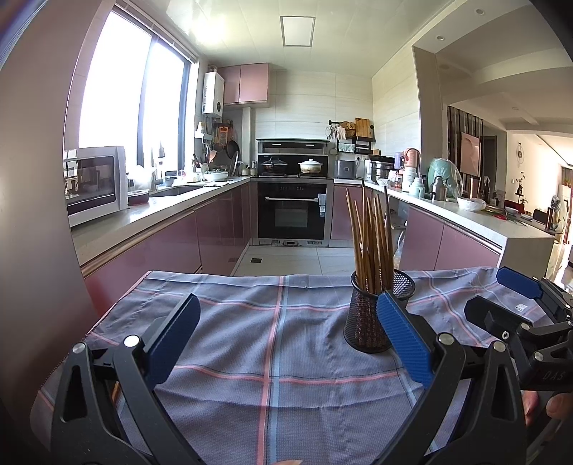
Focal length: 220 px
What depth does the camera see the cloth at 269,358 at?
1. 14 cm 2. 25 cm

2.

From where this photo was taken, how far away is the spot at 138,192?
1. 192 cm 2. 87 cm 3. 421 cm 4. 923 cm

2.

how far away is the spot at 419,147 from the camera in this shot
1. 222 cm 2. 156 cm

2.

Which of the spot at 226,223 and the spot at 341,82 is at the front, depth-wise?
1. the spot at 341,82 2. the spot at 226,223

2.

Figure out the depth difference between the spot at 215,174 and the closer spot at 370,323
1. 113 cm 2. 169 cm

2.

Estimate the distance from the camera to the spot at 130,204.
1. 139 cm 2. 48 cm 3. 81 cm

3.

